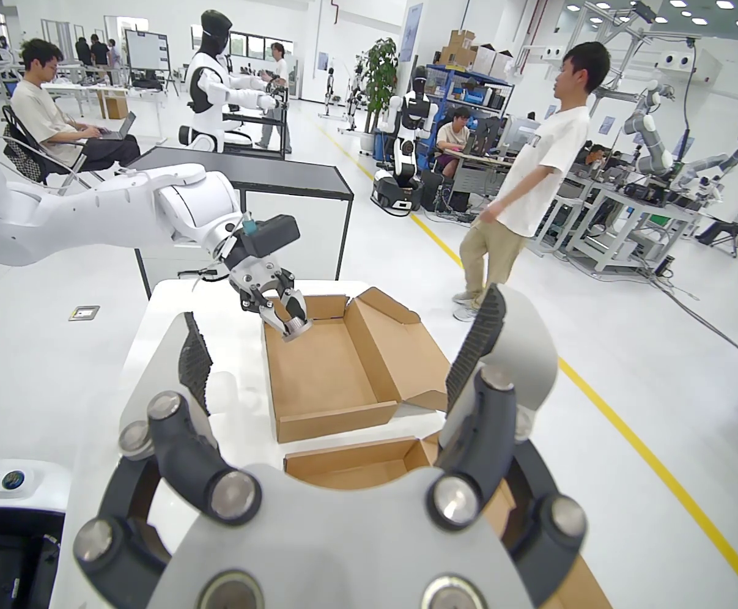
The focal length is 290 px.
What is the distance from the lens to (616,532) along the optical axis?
1.195m

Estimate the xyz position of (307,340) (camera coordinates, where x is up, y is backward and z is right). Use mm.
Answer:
(-84, -681, -152)

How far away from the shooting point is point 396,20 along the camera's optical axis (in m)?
5.411

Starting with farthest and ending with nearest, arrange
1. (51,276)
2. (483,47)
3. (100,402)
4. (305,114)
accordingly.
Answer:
(305,114), (483,47), (51,276), (100,402)

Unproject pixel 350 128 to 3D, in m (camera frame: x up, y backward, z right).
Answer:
(3.468, -5.672, -0.422)

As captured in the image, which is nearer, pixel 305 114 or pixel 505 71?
pixel 505 71

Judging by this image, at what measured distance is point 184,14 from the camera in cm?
448.4

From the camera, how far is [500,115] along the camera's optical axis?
3901 mm

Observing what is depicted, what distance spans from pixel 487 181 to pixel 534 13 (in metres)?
4.134

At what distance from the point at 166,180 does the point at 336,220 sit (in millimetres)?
681

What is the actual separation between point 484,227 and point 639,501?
156.0cm

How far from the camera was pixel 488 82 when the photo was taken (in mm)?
3784

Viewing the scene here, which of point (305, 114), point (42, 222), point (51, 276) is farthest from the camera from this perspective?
point (305, 114)

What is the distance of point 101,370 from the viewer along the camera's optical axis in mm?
1309

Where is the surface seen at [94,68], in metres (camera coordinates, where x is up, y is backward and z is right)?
(3.492, -3.691, -4.037)

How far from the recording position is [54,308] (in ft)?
4.911

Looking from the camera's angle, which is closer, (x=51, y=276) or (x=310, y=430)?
(x=310, y=430)

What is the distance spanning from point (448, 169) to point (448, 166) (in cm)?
3.7

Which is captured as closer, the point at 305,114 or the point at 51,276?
the point at 51,276

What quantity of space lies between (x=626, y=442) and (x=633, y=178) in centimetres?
343.7

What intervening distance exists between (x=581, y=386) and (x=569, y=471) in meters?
0.684

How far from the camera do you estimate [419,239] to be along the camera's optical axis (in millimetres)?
3070

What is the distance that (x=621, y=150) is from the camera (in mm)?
4205
